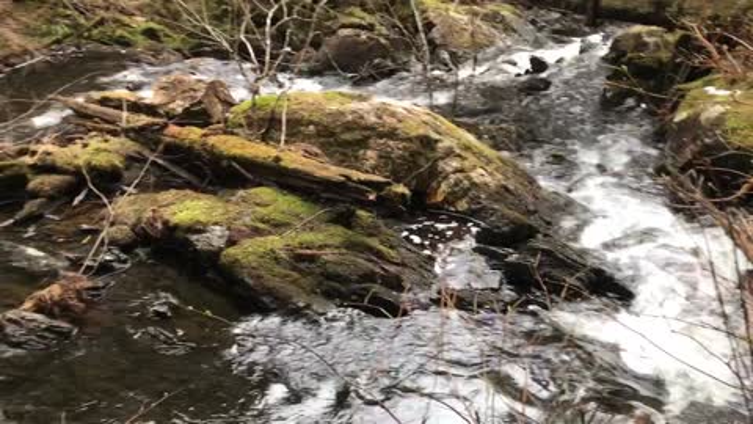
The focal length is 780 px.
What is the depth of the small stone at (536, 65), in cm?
1194.5
